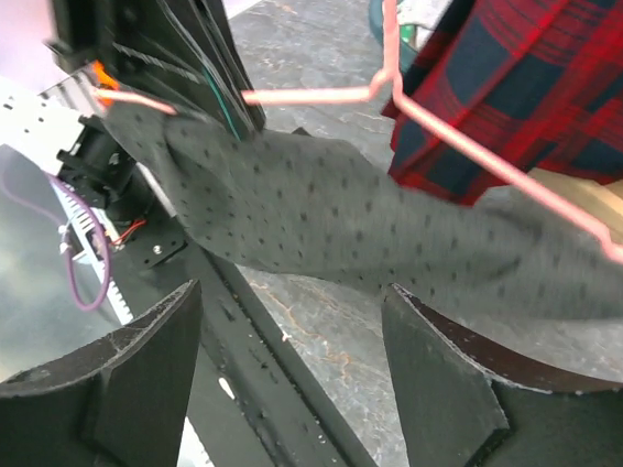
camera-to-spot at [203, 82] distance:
22 centimetres
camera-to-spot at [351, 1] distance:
73 centimetres
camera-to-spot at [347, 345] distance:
48 centimetres
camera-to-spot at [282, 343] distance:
49 centimetres
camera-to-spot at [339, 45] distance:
68 centimetres
